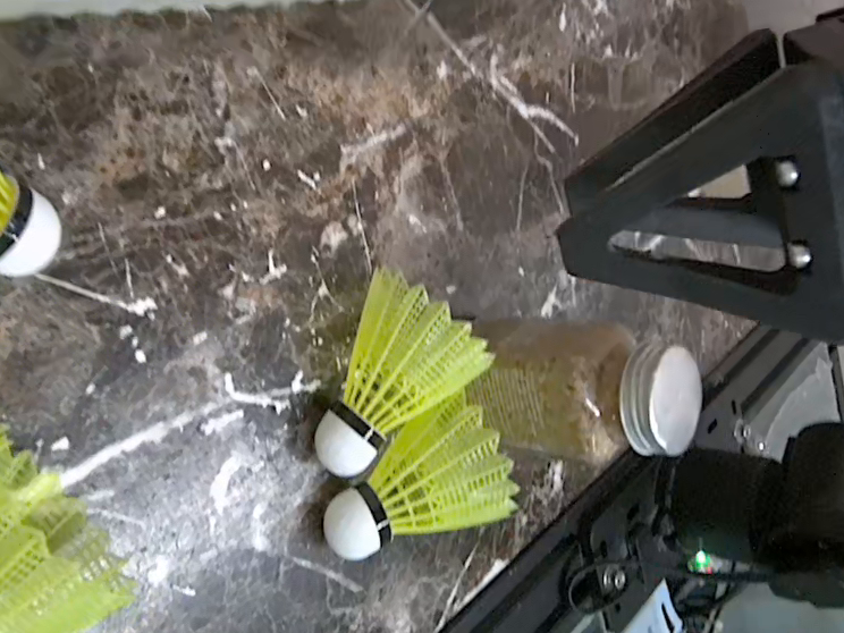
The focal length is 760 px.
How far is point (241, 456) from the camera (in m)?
0.307
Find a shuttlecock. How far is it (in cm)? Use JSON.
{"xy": [415, 353], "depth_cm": 31.2}
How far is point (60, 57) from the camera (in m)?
0.267
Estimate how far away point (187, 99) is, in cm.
29.9
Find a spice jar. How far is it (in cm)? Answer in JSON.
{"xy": [582, 390], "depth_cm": 31.6}
